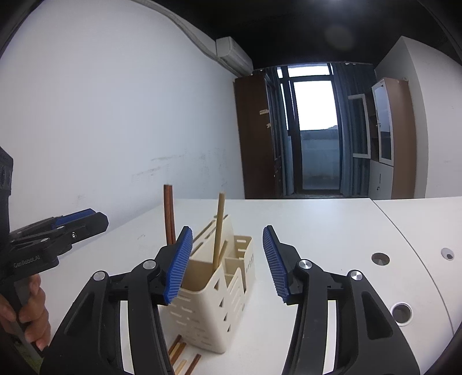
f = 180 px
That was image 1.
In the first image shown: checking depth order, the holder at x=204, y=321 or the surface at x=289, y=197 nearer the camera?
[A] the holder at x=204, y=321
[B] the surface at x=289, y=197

[A] the holder at x=204, y=321

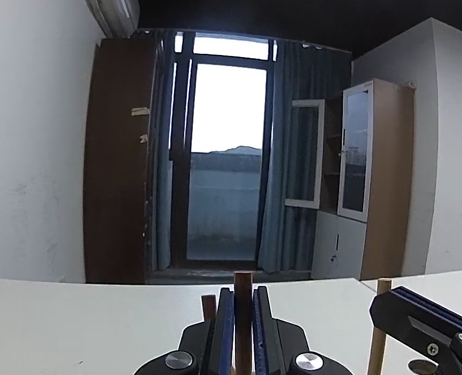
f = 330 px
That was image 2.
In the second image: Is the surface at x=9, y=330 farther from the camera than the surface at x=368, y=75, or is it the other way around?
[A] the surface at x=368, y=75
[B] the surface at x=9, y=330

[A] the surface at x=368, y=75

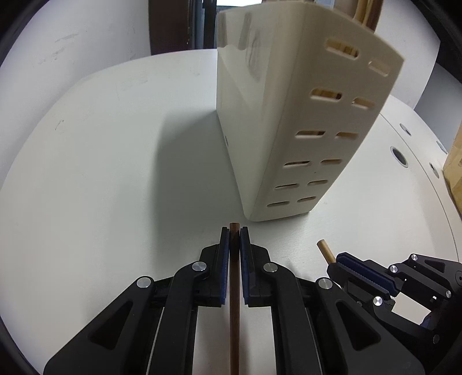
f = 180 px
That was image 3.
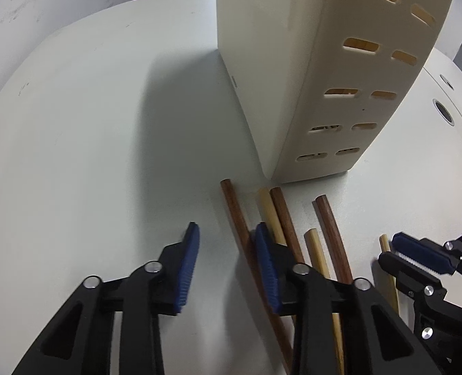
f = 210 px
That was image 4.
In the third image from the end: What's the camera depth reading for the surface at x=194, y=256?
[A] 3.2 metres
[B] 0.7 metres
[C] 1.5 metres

[A] 3.2 metres

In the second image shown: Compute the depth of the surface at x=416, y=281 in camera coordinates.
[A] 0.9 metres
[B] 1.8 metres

[A] 0.9 metres

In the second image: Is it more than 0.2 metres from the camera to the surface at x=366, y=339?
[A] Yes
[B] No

[A] Yes

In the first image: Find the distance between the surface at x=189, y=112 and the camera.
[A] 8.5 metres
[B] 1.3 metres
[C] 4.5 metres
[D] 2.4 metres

[B] 1.3 metres

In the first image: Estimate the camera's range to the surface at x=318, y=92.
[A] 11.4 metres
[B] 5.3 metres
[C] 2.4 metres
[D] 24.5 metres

[C] 2.4 metres

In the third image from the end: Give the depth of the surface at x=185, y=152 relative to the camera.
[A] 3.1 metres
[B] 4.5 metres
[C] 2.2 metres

[A] 3.1 metres

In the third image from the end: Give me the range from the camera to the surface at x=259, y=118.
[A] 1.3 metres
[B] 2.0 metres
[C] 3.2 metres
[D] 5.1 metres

[C] 3.2 metres

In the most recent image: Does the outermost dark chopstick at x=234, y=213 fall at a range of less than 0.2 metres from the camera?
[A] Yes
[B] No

[A] Yes

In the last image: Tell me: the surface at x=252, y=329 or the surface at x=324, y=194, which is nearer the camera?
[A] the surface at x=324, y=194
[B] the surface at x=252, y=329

[B] the surface at x=252, y=329

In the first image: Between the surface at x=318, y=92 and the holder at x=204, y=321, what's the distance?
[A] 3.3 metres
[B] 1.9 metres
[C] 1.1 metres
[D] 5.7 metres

[A] 3.3 metres

